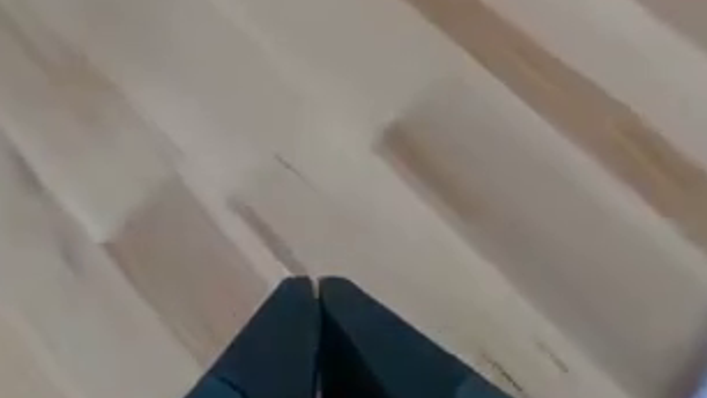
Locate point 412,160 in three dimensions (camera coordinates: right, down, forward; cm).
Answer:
(1.8, -1.2, 24.5)

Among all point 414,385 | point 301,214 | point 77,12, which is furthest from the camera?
point 77,12

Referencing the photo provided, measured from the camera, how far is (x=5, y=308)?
260mm

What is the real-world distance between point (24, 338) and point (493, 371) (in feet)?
0.528

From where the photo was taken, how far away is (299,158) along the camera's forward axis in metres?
0.251

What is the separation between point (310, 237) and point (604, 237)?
88mm

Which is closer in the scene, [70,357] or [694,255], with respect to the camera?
[694,255]

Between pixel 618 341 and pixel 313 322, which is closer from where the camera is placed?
pixel 313 322

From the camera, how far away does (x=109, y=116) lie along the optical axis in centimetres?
26.4

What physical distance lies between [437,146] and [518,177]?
26 mm

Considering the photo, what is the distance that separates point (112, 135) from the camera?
263 millimetres

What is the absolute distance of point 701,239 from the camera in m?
0.228

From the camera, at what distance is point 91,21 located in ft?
0.890

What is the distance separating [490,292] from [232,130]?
0.327 feet

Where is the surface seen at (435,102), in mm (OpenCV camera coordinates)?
(25, -31, 246)

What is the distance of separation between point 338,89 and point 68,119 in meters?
0.102

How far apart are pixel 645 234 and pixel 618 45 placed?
5.8 cm

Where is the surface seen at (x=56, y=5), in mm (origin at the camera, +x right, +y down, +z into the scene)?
(-114, -75, 275)

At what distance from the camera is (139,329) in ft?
0.824

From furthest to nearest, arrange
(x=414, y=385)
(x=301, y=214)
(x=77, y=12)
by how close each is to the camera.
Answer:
1. (x=77, y=12)
2. (x=301, y=214)
3. (x=414, y=385)

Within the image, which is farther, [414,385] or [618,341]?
[618,341]

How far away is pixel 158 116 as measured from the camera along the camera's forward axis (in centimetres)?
26.1

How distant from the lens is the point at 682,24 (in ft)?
0.779
